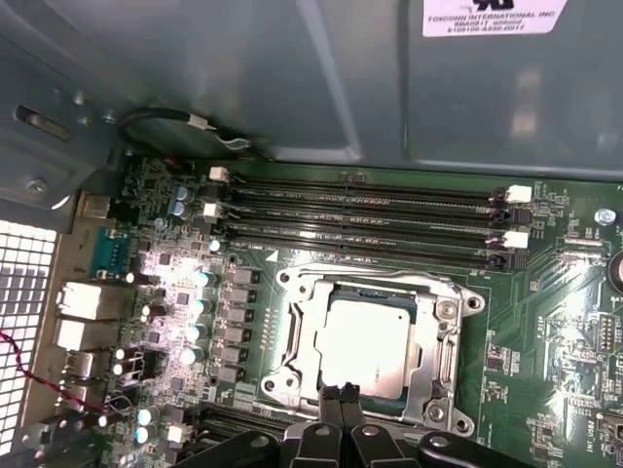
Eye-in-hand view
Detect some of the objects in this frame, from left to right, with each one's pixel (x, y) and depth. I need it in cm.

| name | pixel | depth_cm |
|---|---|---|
| black cable | [230, 138] | 20.0 |
| grey metal computer case | [343, 82] | 13.0 |
| green computer motherboard | [540, 368] | 17.1 |

